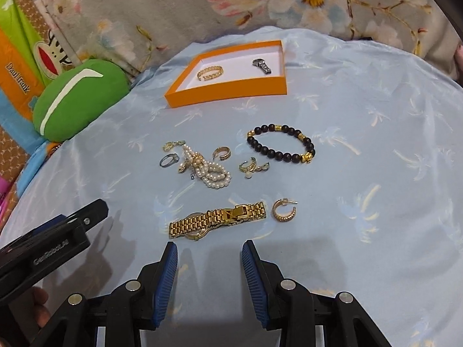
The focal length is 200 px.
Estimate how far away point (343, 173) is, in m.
0.143
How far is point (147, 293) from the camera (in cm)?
7.7
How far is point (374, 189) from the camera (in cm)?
12.3
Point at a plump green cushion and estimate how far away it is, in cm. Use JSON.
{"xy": [85, 91], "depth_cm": 46.6}
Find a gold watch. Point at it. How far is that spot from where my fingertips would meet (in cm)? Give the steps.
Where the fingertips would meet: at (211, 253), depth ≈ 12.9 cm
Gold watch: at (195, 226), depth ≈ 15.1 cm
Ahead = object depth - fingertip depth = 15.1 - 12.9 = 2.2 cm
Right of the fingertips ≈ -1.3 cm
Down from the fingertips ≈ -1.5 cm
Straight-line distance = √(ahead² + right² + down²) = √(2.2² + (-1.3)² + (-1.5)²) = 3.0 cm
